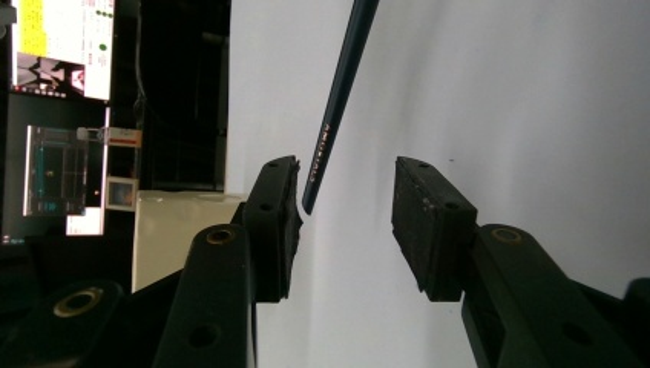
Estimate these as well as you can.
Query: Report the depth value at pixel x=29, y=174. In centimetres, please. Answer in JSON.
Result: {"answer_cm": 134}
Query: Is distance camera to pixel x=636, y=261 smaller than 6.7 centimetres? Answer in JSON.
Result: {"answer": false}
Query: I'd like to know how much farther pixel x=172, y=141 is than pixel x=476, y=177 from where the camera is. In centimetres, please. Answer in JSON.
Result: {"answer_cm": 164}
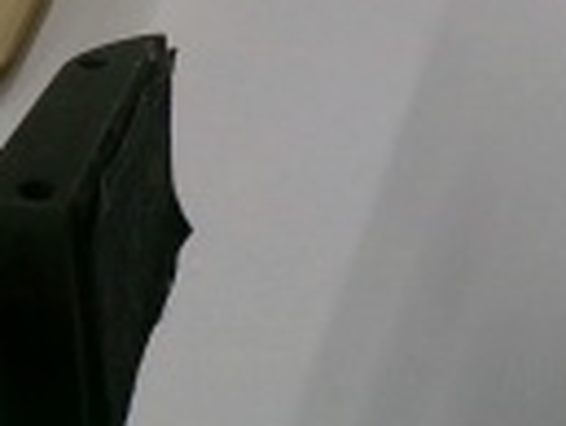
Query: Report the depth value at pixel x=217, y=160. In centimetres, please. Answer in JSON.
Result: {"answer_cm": 20}
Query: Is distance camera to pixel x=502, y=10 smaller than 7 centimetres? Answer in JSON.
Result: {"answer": false}
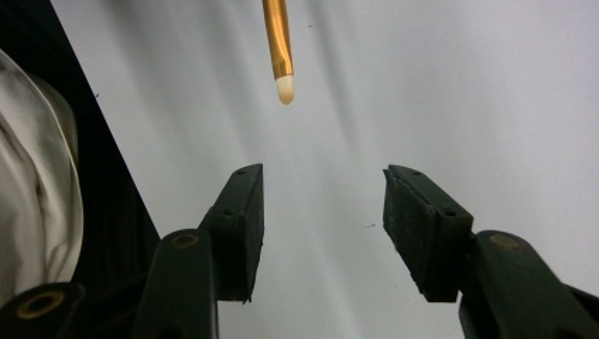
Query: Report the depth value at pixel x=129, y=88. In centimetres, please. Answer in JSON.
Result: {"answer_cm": 16}
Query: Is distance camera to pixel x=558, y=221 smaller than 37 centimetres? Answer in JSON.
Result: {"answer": true}
